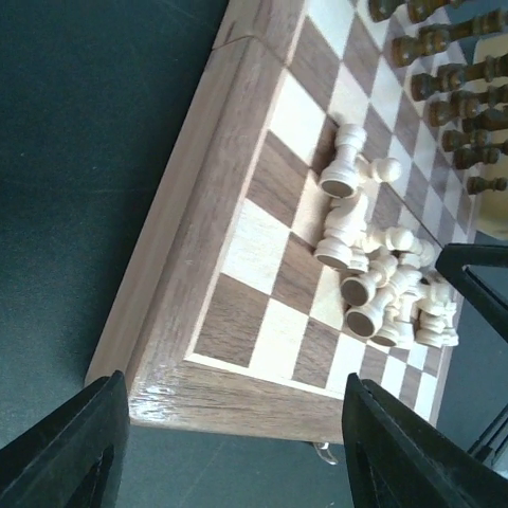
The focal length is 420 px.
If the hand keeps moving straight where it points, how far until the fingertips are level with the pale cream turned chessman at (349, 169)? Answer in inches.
About 4.2 inches

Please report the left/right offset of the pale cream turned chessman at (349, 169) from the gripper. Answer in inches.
Right 1.9 inches

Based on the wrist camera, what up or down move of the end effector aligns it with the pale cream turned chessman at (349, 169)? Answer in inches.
Up 1.1 inches

